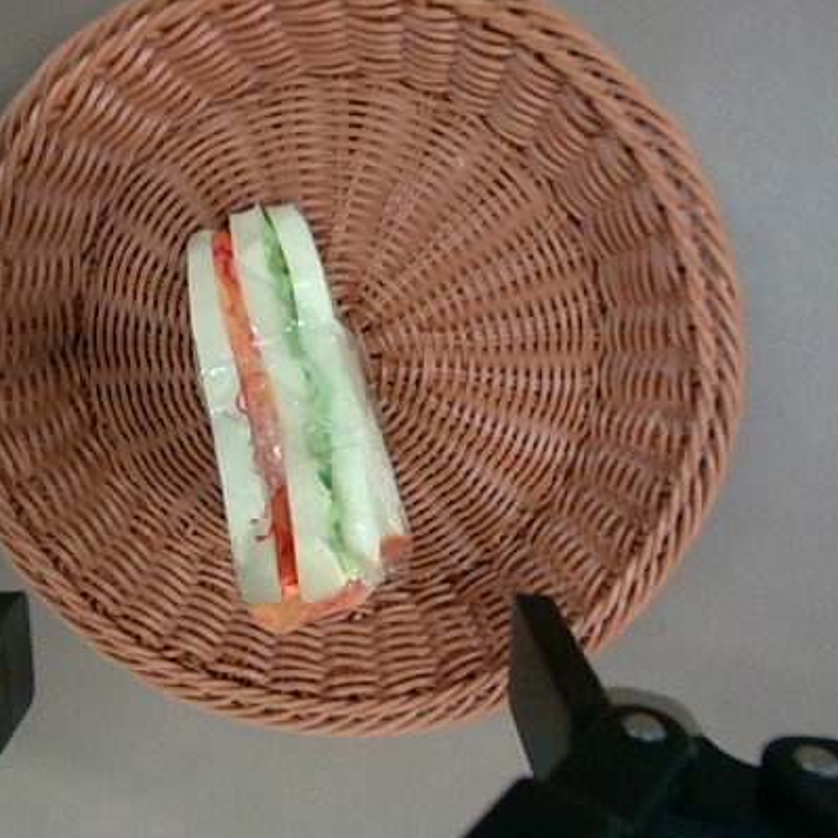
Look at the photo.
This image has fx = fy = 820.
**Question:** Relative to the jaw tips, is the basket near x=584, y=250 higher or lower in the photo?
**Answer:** higher

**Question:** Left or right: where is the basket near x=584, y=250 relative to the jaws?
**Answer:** right

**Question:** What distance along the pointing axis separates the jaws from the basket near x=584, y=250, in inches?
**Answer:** 6.5

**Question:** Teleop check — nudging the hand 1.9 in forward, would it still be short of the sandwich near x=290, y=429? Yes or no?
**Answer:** yes

